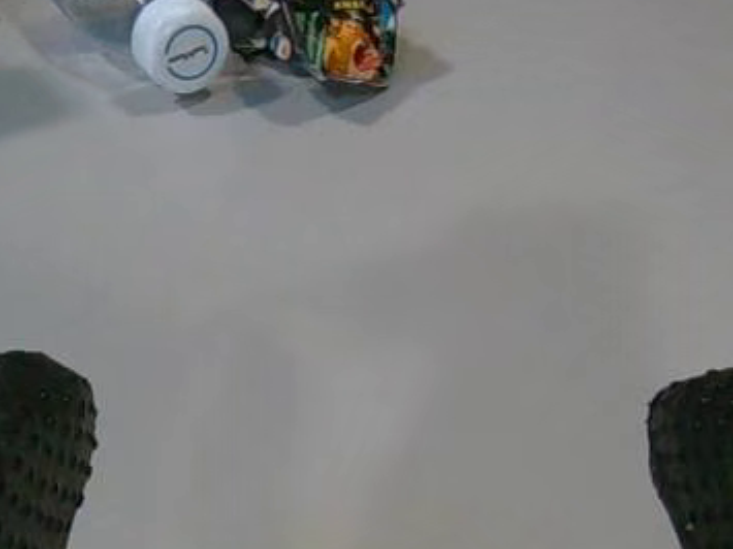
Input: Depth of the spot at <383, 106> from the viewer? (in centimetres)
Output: 28.4
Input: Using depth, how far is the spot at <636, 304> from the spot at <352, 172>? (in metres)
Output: 0.093
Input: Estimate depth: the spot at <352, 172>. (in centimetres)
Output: 25.3
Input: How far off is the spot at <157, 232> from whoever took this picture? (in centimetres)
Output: 23.3
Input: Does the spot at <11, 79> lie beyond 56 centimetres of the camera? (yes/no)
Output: no
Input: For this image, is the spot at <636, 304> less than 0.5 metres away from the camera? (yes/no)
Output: yes
